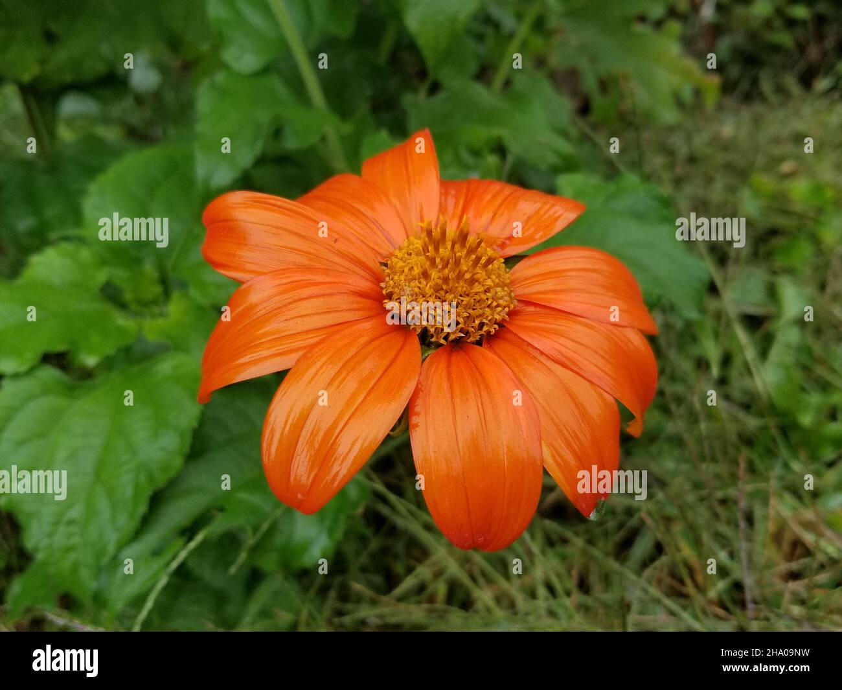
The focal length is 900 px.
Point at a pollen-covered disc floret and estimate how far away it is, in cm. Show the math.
Pixel: (449, 283)
Edge pixels: (396, 251), (505, 317)
Span in pixels = sqrt((505 - 396)^2 + (317 - 251)^2) = 127 px
Real span: about 2.0 cm
Distance from the camera = focal length * real span / span in pixels = 900 * 2.0 / 127 = 14.2 cm
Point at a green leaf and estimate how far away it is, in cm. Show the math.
Pixel: (234, 503)
Edge pixels: (110, 566), (361, 483)
Span in pixels = sqrt((361 - 110)^2 + (566 - 483)^2) = 264 px
Real span: about 4.8 cm
Distance from the camera = focal length * real span / span in pixels = 900 * 4.8 / 264 = 16.4 cm
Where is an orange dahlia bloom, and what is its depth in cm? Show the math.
Pixel: (445, 376)
Edge pixels: (205, 258), (640, 416)
Span in pixels = sqrt((640 - 205)^2 + (416 - 258)^2) = 463 px
Real span: about 6.9 cm
Distance from the camera = focal length * real span / span in pixels = 900 * 6.9 / 463 = 13.4 cm
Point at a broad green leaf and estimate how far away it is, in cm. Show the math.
Pixel: (635, 238)
Edge pixels: (561, 175), (702, 295)
Span in pixels = sqrt((702 - 561)^2 + (295 - 175)^2) = 185 px
Real span: about 3.8 cm
Distance from the camera = focal length * real span / span in pixels = 900 * 3.8 / 185 = 18.5 cm
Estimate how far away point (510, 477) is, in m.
0.12
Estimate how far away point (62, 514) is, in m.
0.15
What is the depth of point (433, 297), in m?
0.14
